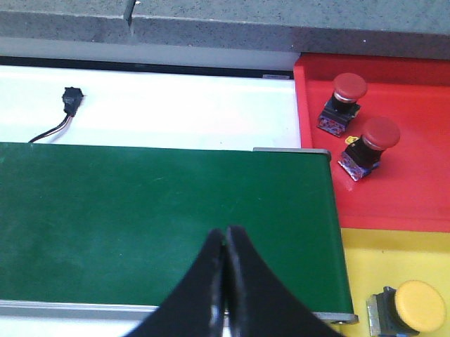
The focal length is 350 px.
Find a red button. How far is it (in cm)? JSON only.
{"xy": [350, 86], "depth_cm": 38.5}
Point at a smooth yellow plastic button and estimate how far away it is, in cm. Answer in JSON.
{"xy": [419, 303], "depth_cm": 26.5}
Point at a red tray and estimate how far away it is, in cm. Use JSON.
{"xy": [403, 196], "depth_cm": 39.7}
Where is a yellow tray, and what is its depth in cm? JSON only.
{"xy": [383, 258], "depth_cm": 36.1}
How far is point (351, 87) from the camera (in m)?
0.383
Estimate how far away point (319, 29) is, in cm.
41.6
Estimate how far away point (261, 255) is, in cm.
29.1
